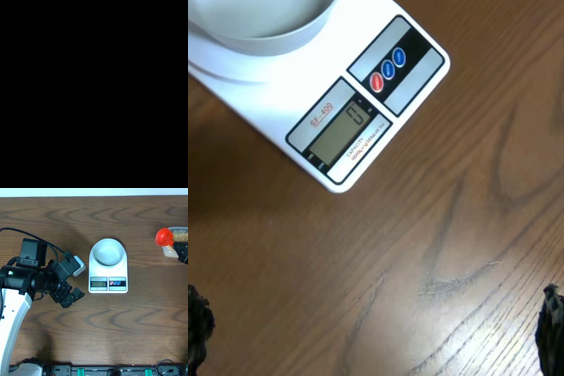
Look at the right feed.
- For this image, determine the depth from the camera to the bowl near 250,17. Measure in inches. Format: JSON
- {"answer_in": 9.8}
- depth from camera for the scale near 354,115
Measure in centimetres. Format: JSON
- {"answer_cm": 27.6}
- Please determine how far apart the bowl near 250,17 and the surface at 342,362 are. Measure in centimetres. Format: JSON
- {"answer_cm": 26.5}
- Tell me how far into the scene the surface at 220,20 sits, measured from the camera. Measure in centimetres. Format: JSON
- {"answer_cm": 24.5}
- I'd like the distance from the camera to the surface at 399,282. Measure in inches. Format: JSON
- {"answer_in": 11.2}
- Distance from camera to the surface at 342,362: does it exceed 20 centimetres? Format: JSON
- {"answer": true}
